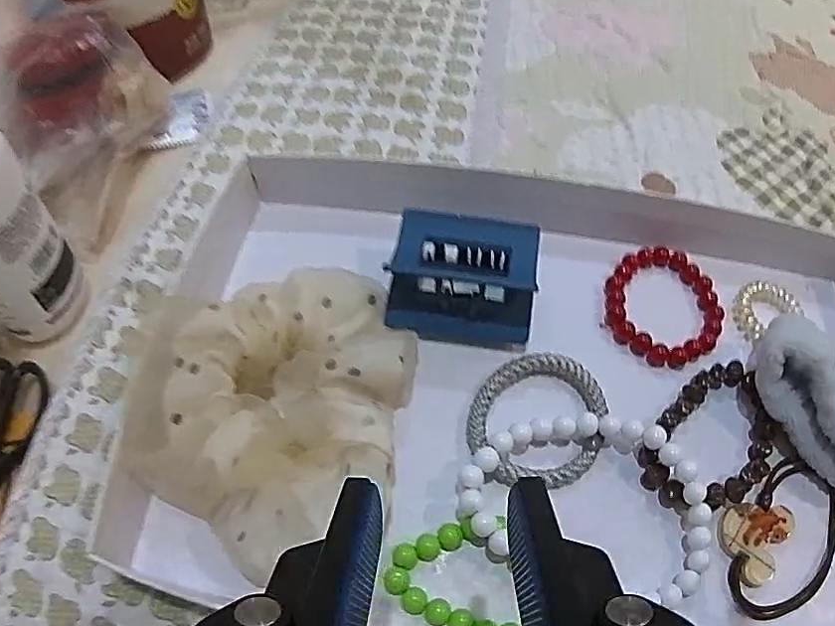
- Quick check: width of the blue clip?
- 62 mm
- Which of these is closer to the viewer: the white tray or the blue-grey scrunchie at (833,407)?
- The blue-grey scrunchie
- Please tell me the depth of the cream scrunchie at (268,396) as seen from the camera.
- 223 mm
